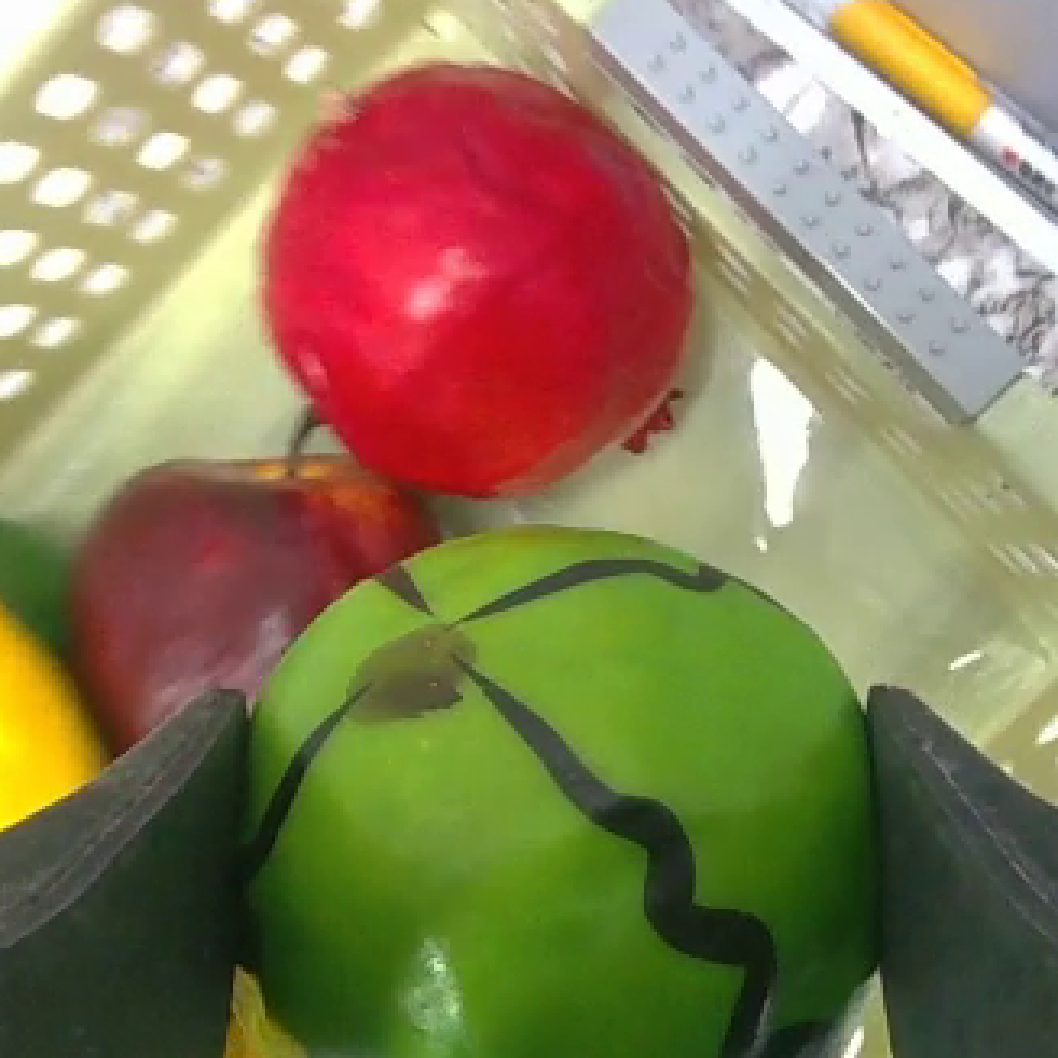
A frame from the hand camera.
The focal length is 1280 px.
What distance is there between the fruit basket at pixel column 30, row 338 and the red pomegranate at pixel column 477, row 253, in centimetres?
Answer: 11.4 cm
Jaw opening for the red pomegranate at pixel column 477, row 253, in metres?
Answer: 0.067 m
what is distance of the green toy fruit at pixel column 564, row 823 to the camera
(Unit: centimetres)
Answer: 10.9 cm
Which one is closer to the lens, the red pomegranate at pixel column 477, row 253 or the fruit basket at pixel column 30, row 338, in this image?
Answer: the red pomegranate
